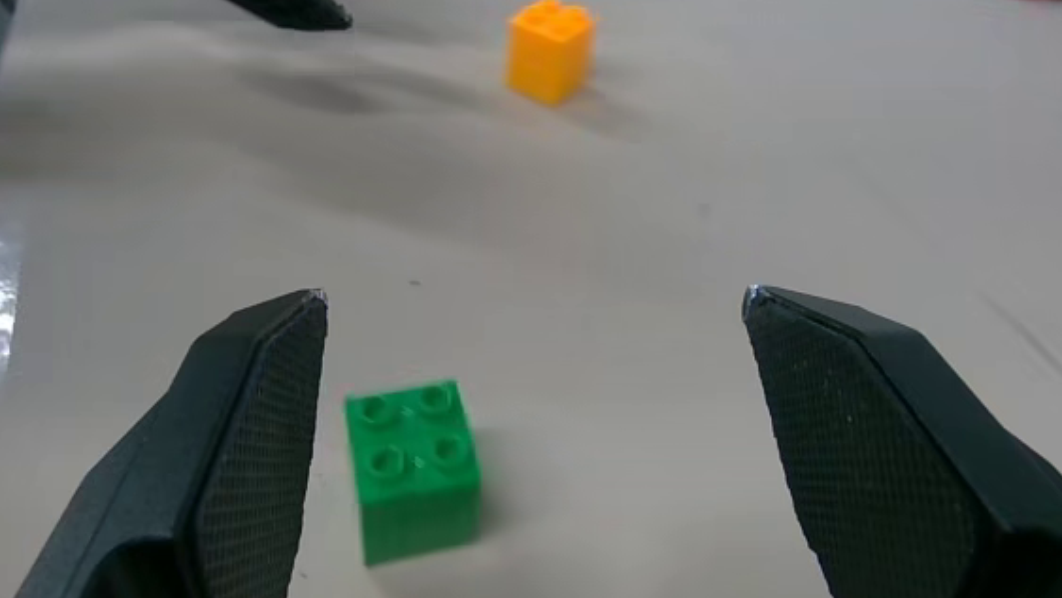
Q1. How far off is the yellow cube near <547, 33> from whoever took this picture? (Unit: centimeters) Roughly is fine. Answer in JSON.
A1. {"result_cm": 35}

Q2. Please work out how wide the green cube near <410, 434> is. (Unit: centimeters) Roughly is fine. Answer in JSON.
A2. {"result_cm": 3}

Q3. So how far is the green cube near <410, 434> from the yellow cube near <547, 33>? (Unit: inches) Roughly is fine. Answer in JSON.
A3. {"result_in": 9}

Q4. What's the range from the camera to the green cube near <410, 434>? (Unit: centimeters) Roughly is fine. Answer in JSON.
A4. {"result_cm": 19}

